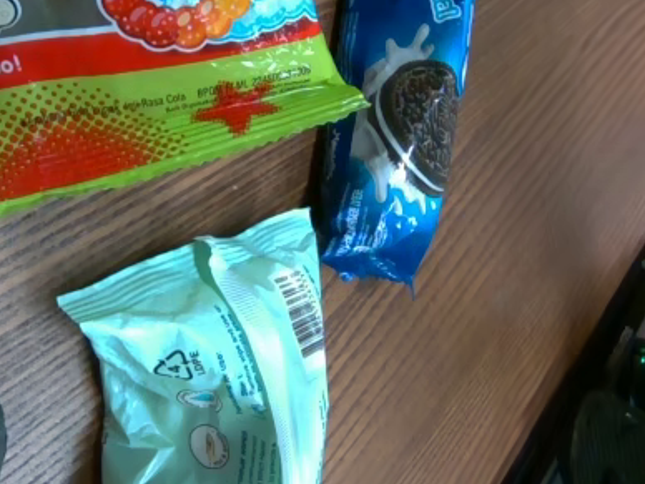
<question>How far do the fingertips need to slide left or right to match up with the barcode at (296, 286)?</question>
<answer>Right 0.2 in.</answer>
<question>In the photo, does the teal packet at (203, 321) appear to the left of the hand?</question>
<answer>Yep.</answer>
